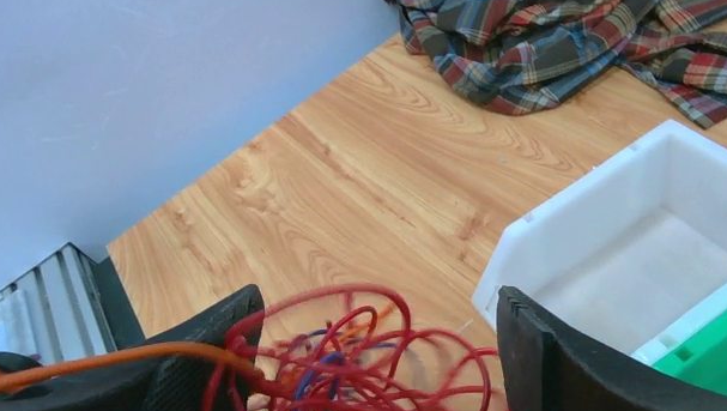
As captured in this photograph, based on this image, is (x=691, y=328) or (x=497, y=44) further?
(x=497, y=44)

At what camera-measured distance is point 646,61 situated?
48.7 centimetres

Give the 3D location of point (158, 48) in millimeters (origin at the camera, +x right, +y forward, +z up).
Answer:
(-225, 595, 173)

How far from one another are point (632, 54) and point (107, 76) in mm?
546

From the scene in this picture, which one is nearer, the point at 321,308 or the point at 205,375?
the point at 205,375

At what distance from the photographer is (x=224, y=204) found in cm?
58.6

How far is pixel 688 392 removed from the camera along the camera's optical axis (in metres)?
0.071

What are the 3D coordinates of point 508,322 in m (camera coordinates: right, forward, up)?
(0.038, 0.131, -0.031)

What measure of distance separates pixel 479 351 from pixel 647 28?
38.4 cm

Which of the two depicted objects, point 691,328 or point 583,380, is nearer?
point 583,380

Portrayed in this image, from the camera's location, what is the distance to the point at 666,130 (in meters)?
0.336

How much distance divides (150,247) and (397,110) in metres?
0.313

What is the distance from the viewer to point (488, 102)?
0.521 meters

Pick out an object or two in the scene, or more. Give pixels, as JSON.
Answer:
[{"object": "orange cable", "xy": [54, 370]}]

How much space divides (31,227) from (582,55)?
0.622 meters

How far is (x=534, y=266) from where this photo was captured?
1.154 feet

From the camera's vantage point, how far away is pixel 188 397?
99mm

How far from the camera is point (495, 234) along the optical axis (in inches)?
16.83
